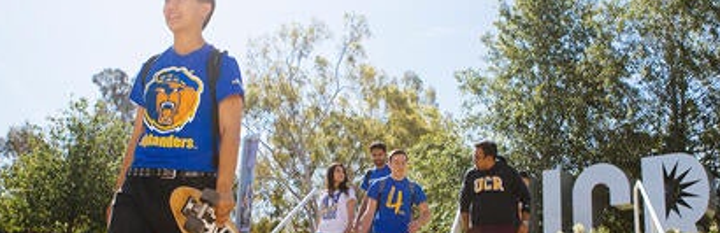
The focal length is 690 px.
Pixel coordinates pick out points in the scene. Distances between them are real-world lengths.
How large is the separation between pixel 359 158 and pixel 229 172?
95.7 ft

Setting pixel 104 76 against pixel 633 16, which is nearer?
pixel 633 16

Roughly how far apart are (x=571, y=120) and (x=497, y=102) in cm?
304

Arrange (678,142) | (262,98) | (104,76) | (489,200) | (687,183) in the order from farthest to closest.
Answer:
1. (104,76)
2. (262,98)
3. (678,142)
4. (687,183)
5. (489,200)

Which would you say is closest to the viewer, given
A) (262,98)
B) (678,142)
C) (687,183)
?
(687,183)

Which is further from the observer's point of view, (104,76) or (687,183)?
(104,76)

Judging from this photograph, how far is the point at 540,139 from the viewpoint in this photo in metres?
26.2

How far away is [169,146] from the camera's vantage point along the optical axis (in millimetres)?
2913

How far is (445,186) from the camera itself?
27.5m

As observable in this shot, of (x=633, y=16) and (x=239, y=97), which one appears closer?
(x=239, y=97)

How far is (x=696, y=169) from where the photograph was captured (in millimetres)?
17831

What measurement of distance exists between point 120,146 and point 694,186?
25476mm

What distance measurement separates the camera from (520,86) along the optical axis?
2787 cm

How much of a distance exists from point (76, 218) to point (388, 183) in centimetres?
2732

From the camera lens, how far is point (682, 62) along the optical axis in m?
25.9

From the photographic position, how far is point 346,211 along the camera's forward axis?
769 centimetres

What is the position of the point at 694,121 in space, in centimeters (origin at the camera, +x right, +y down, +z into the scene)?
(1283, 20, 2600)

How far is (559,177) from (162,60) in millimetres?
17435

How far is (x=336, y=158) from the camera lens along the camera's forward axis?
103ft

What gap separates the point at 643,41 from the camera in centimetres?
2742

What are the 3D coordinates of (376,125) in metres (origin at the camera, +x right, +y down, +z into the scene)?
(0.75, 0.39, 30.79)

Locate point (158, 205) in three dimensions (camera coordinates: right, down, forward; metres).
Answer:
(-0.80, 0.36, 2.79)

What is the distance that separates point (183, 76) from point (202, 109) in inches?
7.9
